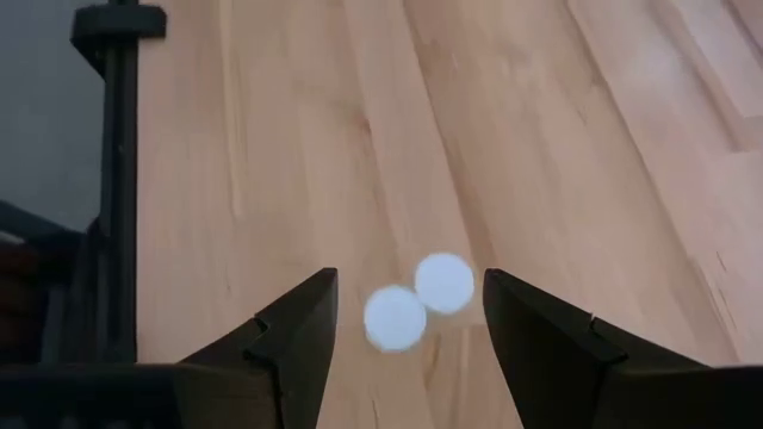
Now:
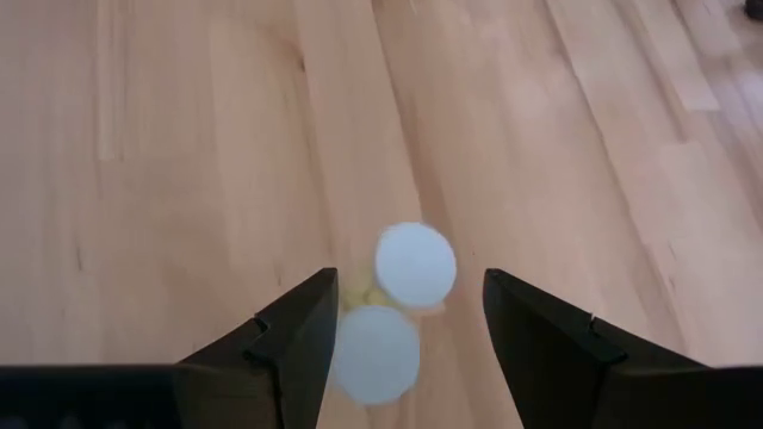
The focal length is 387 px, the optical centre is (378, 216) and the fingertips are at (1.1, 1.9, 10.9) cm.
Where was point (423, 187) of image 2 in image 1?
[470, 220]
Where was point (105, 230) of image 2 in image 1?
[241, 265]
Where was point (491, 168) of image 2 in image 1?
[531, 199]
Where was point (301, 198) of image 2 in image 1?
[372, 235]
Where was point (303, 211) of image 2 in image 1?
[374, 245]
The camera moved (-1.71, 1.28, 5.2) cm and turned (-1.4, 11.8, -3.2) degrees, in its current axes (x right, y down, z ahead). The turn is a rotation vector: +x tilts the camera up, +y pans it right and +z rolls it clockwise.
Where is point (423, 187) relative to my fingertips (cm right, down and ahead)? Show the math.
Same point in image 1: (470, 220)
Lens distortion: small
Corrected for the turn = (470, 220) rotated by (1.4, -11.8, 3.2) degrees = (389, 213)
Disparity in x = 389 - 423 = -34 px
Pixels from centre = 389 - 378 = 11 px
Depth = (focal length * move right - pixels from centre * move ahead) / disparity = (387 * (-1.71) - 11 * 5.2) / (-34) = (-661.77 - 57.2) / (-34) = -718.97 / (-34) = 21.1 cm
Right of the camera = (x - centre x) * depth / focal length = (423 - 378) * 21.1 / 387 = 2.5 cm
Down from the camera = (y - centre y) * depth / focal length = (187 - 216) * 21.1 / 387 = -1.6 cm
From the fingertips = (right, down, depth) - fingertips = (2.5, -1.6, 21.1) - (1.1, 1.9, 10.9) = (1.4, -3.5, 10.2) cm
Between the fingers? no
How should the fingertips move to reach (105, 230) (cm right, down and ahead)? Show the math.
Same point in image 1: (241, 265)
Lens distortion: small, but there's too little parallax to triangulate reliably
Depth ≈ 15.5 cm
Right of the camera ≈ -11.1 cm
Down from the camera ≈ 0.6 cm
From the fingertips = (right, down, depth) - fingertips = (-11.1, 0.6, 15.5) - (1.1, 1.9, 10.9) = (-12.2, -1.3, 4.6) cm
Between the fingers? no
